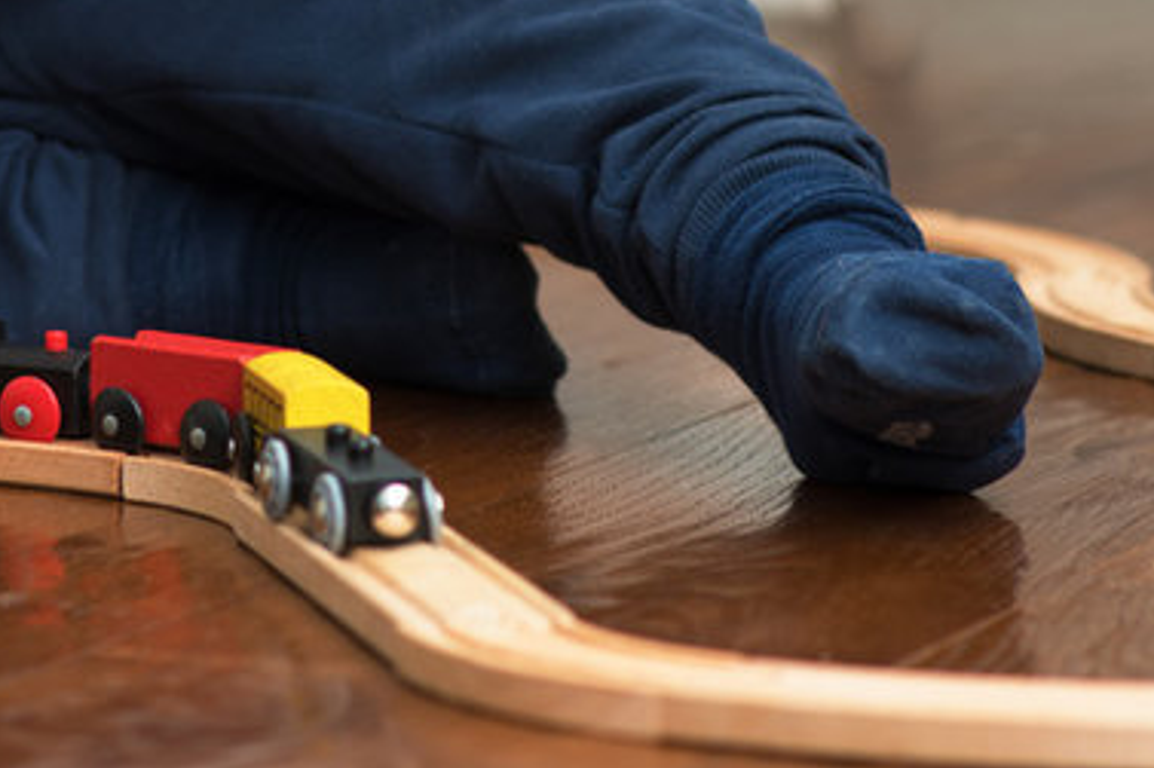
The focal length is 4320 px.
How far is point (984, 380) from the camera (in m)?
1.18
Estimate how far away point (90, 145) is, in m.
1.46
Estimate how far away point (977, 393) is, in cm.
117.9
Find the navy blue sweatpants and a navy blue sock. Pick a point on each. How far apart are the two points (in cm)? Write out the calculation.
Navy blue sweatpants: at (338, 157), depth ≈ 137.6 cm
Navy blue sock: at (870, 338), depth ≈ 116.9 cm
Gap across the image ≈ 15.4 cm
Depth gap = 137.6 - 116.9 = 20.7 cm
Straight-line distance = √(gap across the image² + depth gap²) = √(15.4² + 20.7²) = 25.8 cm
